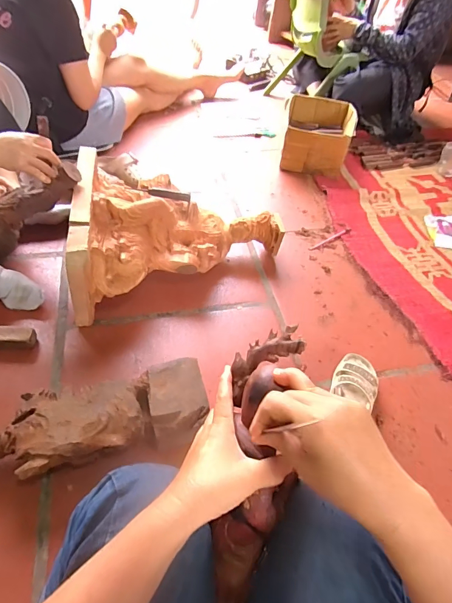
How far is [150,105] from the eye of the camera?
160.6 cm

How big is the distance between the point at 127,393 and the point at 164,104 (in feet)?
4.630

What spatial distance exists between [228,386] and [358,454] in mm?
159

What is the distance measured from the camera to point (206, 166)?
1383 mm

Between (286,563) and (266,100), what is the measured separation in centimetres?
186.0

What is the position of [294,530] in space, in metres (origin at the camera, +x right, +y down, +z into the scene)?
(0.063, 0.209, 0.348)

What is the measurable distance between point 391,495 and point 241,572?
211 millimetres

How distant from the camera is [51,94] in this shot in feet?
3.876

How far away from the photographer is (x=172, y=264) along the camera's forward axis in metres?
0.902

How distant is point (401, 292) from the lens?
1008mm

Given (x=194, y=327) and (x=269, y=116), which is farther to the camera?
(x=269, y=116)

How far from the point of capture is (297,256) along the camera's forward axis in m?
1.095

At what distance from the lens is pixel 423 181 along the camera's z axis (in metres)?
1.396

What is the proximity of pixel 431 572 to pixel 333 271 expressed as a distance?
34.02 inches

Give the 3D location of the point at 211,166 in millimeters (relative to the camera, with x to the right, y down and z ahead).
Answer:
(-54, -492, 1388)

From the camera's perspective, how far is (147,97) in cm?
157.7

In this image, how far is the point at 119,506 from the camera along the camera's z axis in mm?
353

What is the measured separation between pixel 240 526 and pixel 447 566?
0.191m

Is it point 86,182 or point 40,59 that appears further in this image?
point 40,59

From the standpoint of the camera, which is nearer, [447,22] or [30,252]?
[30,252]

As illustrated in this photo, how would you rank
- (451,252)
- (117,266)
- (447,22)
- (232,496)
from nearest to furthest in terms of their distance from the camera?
(232,496) → (117,266) → (451,252) → (447,22)

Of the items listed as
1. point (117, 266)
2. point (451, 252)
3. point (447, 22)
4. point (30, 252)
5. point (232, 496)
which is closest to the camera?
point (232, 496)

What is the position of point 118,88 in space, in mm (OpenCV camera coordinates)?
(-389, -768, 1375)
